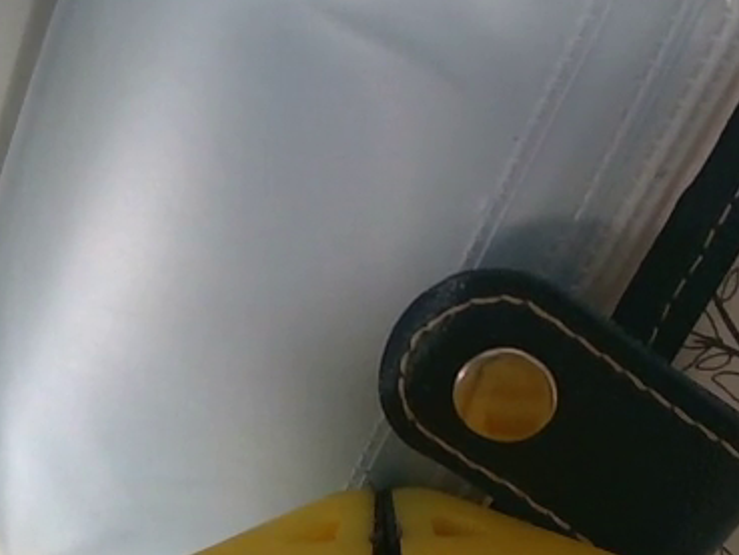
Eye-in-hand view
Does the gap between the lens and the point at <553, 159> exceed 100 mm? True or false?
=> false
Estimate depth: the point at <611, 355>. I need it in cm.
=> 7.1 cm
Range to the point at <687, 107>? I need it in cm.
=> 7.2 cm
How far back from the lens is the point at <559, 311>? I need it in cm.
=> 7.0 cm
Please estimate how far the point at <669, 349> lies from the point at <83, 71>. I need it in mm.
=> 70 mm
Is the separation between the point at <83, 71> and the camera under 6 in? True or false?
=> true
